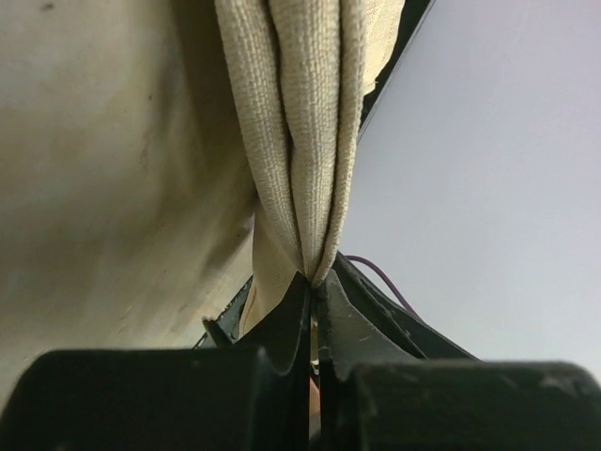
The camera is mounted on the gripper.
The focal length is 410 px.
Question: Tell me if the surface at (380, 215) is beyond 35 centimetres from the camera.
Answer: Yes

